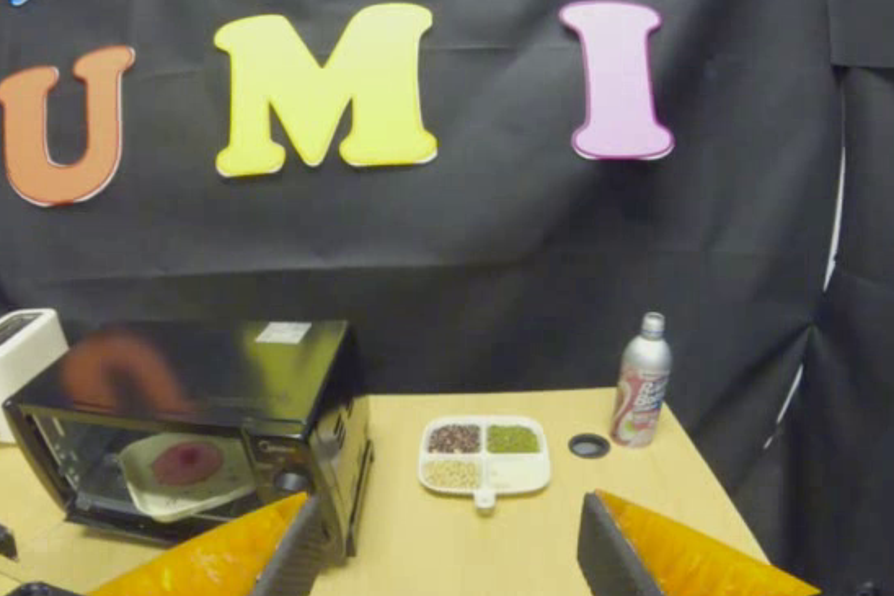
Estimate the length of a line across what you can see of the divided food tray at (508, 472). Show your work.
Physical size ≈ 15.7 cm
Edges: (418, 462), (550, 462)
Size in the image = 550 - 418 = 132 px
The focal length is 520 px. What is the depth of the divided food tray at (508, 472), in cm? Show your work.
Distance = focal length × physical size / size in the image = 520 × 15.7 / 132 = 61.8 cm
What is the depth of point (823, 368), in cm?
76.7
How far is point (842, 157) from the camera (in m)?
0.692
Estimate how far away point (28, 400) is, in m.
0.379
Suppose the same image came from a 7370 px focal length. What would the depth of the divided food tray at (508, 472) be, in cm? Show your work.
Distance = focal length × physical size / size in the image = 7370 × 15.7 / 132 = 876.6 cm
